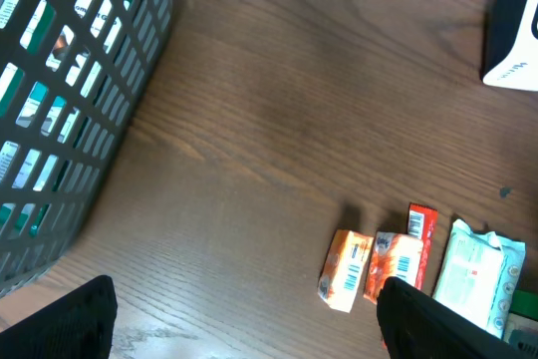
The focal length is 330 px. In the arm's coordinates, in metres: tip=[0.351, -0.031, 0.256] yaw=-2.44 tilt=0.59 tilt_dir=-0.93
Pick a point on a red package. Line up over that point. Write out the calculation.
Red package: at (422, 214)
Going straight down, the gripper lands at: (232, 242)
Error right in the picture ≈ 0.212 m
Error up in the picture ≈ 0.031 m
Picture right, in the arm's axes = (cos(yaw), sin(yaw)) = (cos(-2.44), sin(-2.44)) = (-0.764, -0.645)
Picture up, in the arm's axes = (-sin(yaw), cos(yaw)) = (0.645, -0.764)
Move = error right · picture right + error up · picture up = 0.212 · (-0.764, -0.645) + 0.031 · (0.645, -0.764) = (-0.142, -0.160) m
Target = tip + move = (0.351, -0.031) + (-0.142, -0.160) = (0.209, -0.191) m
Distance to move = √((-0.142)² + (-0.160)²) = 0.214 m
Already lined up (within 0.02 m)? 0.214 ≥ 0.02, so no
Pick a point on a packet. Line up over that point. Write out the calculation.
Packet: at (352, 244)
Going straight down, the gripper lands at: (232, 242)
Error right in the picture ≈ 0.114 m
Error up in the picture ≈ 0.002 m
Picture right, in the arm's axes = (cos(yaw), sin(yaw)) = (cos(-2.44), sin(-2.44)) = (-0.764, -0.645)
Picture up, in the arm's axes = (-sin(yaw), cos(yaw)) = (0.645, -0.764)
Move = error right · picture right + error up · picture up = 0.114 · (-0.764, -0.645) + 0.002 · (0.645, -0.764) = (-0.086, -0.075) m
Target = tip + move = (0.351, -0.031) + (-0.086, -0.075) = (0.265, -0.106) m
Distance to move = √((-0.086)² + (-0.075)²) = 0.114 m
Already lined up (within 0.02 m)? 0.114 ≥ 0.02, so no
